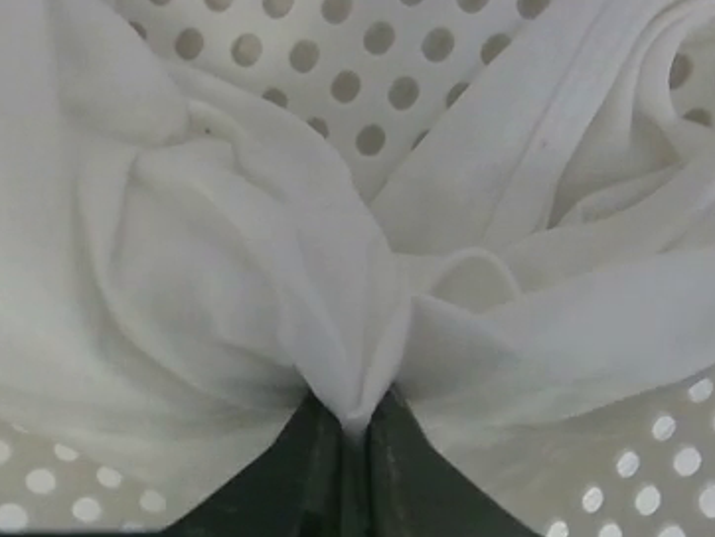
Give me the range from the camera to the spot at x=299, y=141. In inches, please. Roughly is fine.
about 6 inches
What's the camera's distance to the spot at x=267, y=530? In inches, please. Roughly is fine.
about 3 inches
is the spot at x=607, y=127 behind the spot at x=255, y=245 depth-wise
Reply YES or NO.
YES
